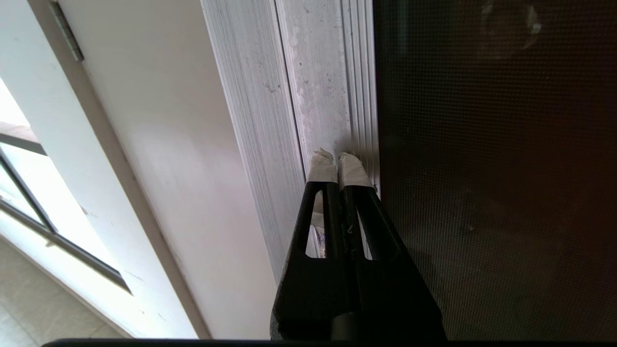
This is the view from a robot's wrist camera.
[INFO] depth at pixel (x=71, y=226): 64 in
[INFO] closest to lens, pixel (x=151, y=308) or pixel (x=98, y=118): pixel (x=98, y=118)
[INFO] pixel (x=60, y=74) or pixel (x=182, y=300) farther away: pixel (x=182, y=300)
[INFO] pixel (x=161, y=48) distance from viewpoint: 20 in
[INFO] measured depth of pixel (x=78, y=145): 33 in
